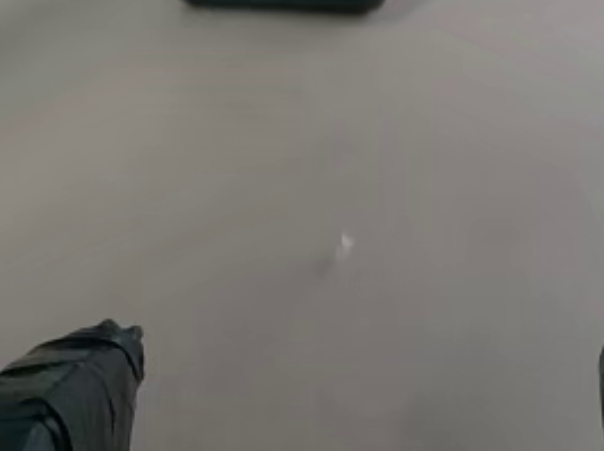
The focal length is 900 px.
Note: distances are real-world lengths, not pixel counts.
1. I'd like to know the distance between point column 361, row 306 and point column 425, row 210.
3.5 cm.
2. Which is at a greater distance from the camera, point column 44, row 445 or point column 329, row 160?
Point column 329, row 160.
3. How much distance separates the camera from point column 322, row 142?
23.2 cm.
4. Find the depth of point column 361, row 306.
18.3 cm.
